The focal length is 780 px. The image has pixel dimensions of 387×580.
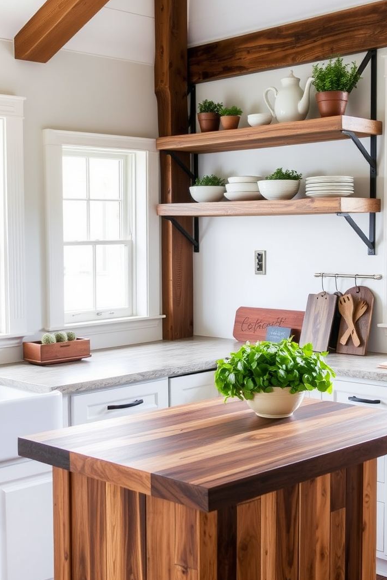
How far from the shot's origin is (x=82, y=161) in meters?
4.16

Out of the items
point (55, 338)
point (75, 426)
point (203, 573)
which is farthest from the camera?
point (55, 338)

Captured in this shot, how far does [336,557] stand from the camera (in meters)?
2.12

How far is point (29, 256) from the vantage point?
12.5ft

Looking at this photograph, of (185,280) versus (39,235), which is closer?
(39,235)

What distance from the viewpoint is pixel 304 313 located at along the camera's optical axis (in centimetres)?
405

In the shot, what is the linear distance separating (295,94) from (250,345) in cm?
193

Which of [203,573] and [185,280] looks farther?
[185,280]

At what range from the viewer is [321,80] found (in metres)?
3.68

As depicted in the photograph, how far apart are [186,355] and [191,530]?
2.20m

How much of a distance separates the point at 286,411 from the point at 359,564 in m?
0.47

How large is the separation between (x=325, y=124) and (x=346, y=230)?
2.03 ft

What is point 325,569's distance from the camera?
2.08 meters

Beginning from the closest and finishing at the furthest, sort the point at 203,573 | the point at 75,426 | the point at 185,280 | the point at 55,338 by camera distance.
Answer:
1. the point at 203,573
2. the point at 75,426
3. the point at 55,338
4. the point at 185,280

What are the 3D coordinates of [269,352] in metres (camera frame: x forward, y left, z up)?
(2.20, -0.21, -0.18)

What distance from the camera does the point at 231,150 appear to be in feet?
14.2

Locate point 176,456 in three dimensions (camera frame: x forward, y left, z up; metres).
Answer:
(1.89, 0.04, -0.40)

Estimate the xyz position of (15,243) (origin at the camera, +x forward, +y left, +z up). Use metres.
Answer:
(3.74, 0.86, 0.23)

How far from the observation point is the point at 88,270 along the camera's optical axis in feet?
13.9

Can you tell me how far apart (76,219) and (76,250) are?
16cm

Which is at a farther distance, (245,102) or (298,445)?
(245,102)

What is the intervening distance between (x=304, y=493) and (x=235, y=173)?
2619 mm

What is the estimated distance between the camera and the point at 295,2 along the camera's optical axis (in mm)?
3954
